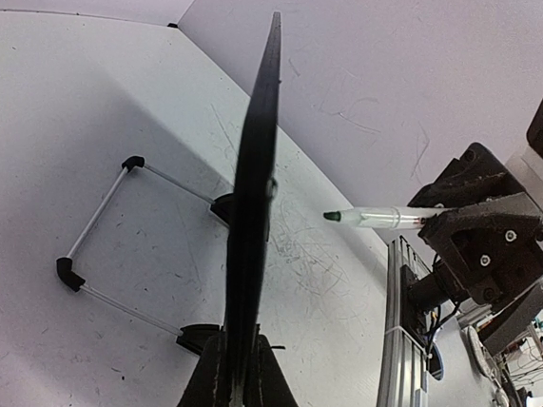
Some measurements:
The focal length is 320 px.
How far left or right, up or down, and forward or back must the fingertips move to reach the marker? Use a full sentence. For the tool tip to get to the marker, move it 2.5 inches to the right, 0.8 inches up and 1.8 inches forward.
